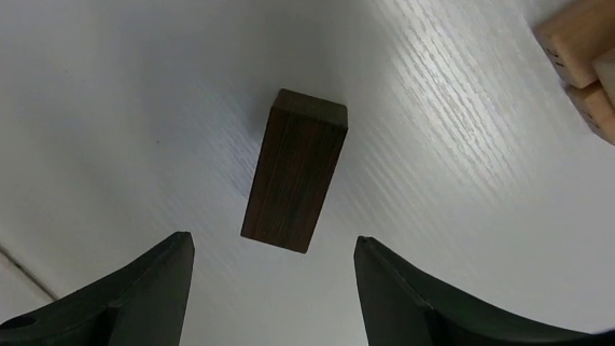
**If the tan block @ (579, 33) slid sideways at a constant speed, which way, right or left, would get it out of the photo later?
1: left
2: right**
1

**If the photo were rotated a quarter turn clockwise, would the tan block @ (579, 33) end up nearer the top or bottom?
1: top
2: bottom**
2

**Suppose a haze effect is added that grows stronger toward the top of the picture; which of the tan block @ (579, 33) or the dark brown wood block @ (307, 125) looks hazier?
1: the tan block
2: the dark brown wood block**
1

